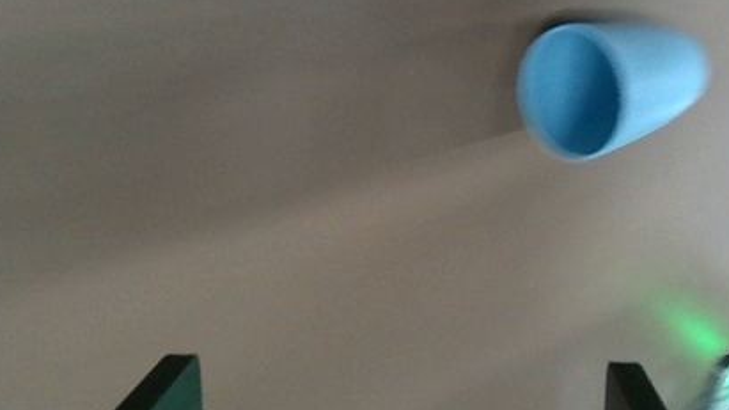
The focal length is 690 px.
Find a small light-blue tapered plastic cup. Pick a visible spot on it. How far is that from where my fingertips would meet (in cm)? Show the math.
Where the fingertips would meet: at (404, 399), depth ~ 16.4 cm
Small light-blue tapered plastic cup: at (602, 86), depth ~ 43.8 cm
Ahead = object depth - fingertip depth = 43.8 - 16.4 = 27.4 cm
Right of the fingertips ~ 10.9 cm
Down from the fingertips ~ -9.6 cm
Straight-line distance = sqrt(ahead**2 + right**2 + down**2) = sqrt(27.4**2 + 10.9**2 + (-9.6)**2) = 31.0 cm
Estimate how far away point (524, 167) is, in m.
0.46
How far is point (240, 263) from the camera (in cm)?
35.7
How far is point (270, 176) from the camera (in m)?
0.34
